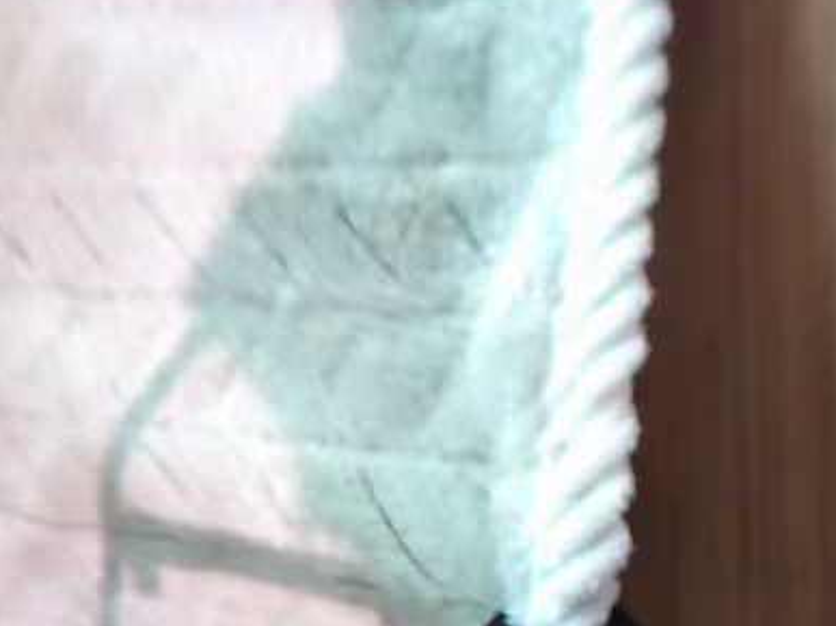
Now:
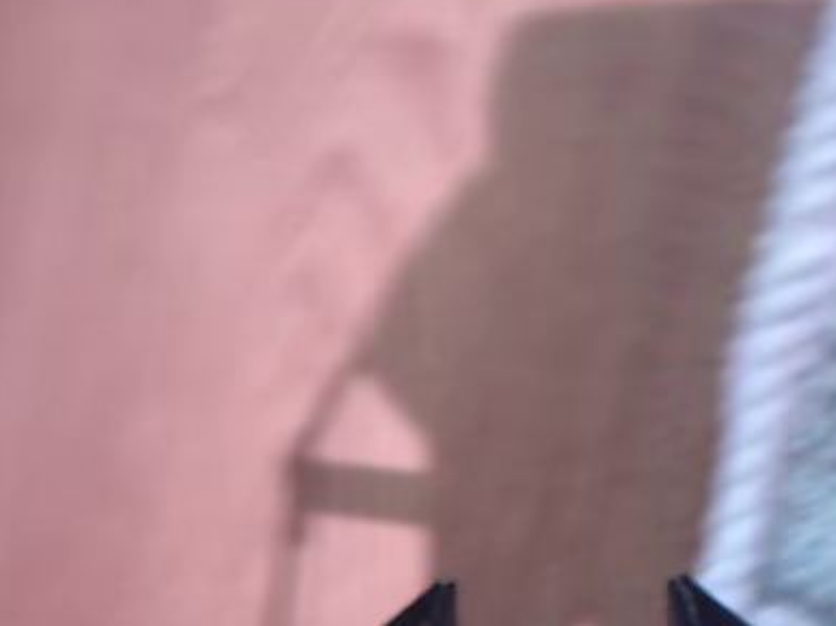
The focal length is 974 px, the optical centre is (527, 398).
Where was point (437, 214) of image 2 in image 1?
out of view
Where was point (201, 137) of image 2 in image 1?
out of view
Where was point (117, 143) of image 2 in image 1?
out of view
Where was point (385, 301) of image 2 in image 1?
out of view
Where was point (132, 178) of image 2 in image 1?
out of view
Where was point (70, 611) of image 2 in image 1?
out of view
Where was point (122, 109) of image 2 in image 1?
out of view
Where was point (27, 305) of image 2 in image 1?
out of view
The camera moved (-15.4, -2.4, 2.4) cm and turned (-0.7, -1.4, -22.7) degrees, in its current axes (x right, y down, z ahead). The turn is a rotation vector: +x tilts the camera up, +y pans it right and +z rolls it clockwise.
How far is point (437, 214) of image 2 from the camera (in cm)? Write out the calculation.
Match in image 1: out of view, so can't triangulate
Estimated depth ≈ 20.0 cm
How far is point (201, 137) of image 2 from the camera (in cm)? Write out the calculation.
Match in image 1: out of view, so can't triangulate
Estimated depth ≈ 22.5 cm
